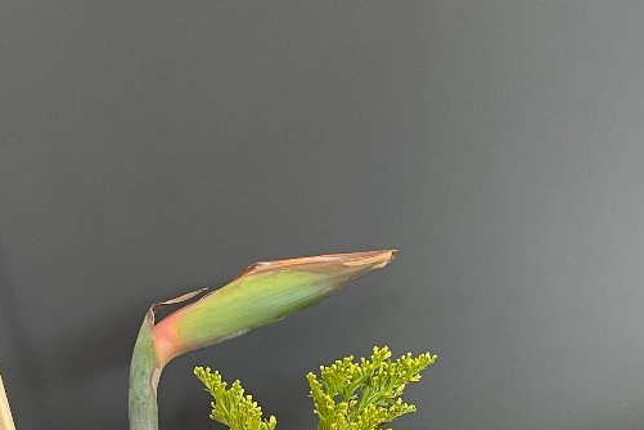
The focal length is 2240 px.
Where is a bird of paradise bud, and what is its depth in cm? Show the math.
Position in the image: (230, 318)
Edges: (129, 381), (392, 251)
Size in pixels = sqrt((392 - 129)**2 + (381 - 251)**2) = 293 px
Physical size ~ 13.8 cm
Distance = focal length * physical size / size in pixels = 2240 * 13.8 / 293 = 105.5 cm
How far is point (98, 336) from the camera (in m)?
1.131
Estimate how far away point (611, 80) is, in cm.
114.4
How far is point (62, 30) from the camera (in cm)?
113.3
